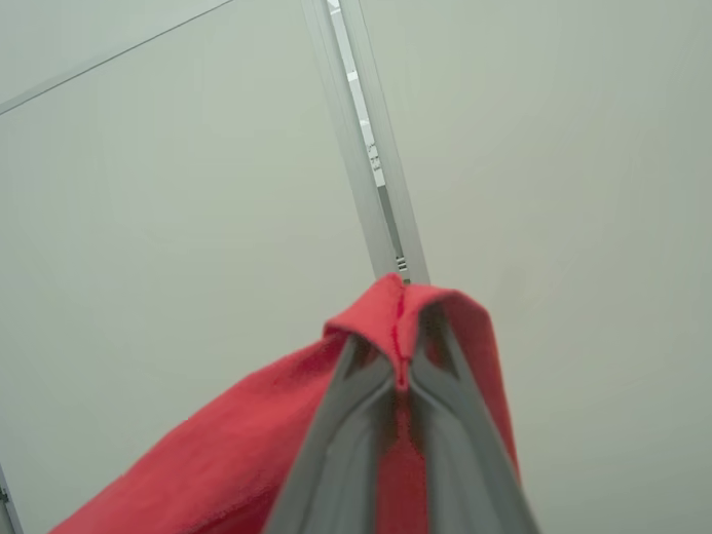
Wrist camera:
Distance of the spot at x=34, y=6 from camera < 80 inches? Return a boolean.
true
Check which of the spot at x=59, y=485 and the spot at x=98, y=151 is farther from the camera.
the spot at x=59, y=485
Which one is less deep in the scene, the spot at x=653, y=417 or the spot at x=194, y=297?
the spot at x=653, y=417
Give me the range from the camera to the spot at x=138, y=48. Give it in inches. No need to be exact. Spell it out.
thirty-four inches
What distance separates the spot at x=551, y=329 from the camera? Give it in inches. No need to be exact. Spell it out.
twenty-eight inches
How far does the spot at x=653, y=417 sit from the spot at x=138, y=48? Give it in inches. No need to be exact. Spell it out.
thirty-nine inches
